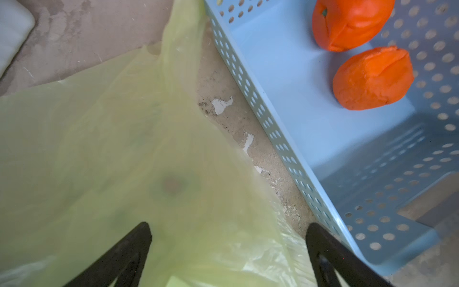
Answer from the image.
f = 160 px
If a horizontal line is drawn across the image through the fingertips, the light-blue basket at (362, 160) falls above it.
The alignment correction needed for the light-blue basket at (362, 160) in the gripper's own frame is 0.18 meters to the right and 0.03 meters down.
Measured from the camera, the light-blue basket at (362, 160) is 0.22 meters away.
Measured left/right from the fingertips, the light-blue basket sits 0.18 meters to the right.
